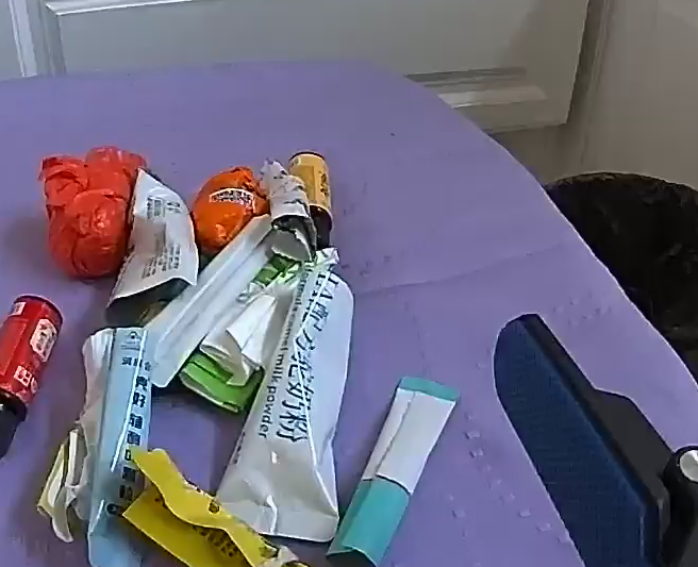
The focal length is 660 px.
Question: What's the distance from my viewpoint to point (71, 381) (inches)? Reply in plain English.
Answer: Its depth is about 9.6 inches.

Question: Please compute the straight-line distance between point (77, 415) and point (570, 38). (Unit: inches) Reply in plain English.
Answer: That's roughly 31.4 inches.

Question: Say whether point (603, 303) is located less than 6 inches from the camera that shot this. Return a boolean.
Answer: False

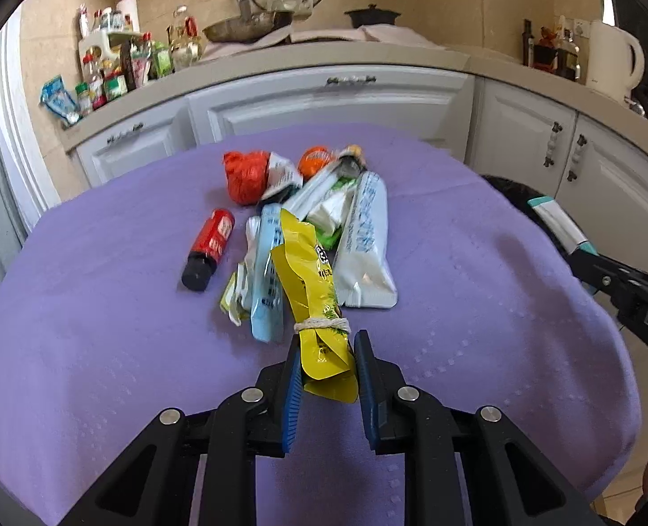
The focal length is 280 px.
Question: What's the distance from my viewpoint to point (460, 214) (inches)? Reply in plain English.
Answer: Its depth is about 8.3 inches.

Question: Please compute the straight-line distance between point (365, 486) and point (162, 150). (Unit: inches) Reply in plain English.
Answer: That's roughly 30.3 inches.

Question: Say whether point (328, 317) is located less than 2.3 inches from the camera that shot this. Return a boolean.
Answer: False

